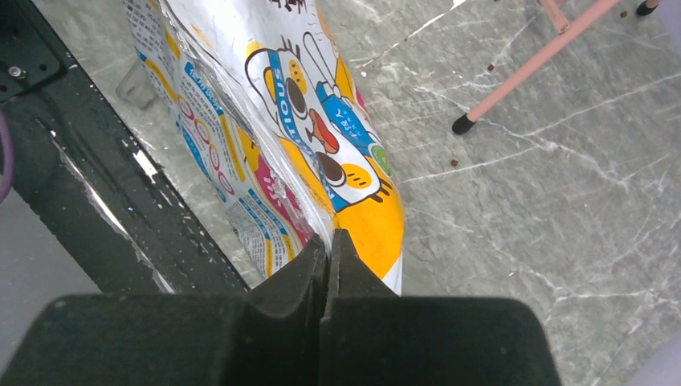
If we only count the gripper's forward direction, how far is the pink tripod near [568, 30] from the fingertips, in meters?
0.246 m along the approach axis.
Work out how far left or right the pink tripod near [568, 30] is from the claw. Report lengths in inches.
Around 8.5 in to the right.
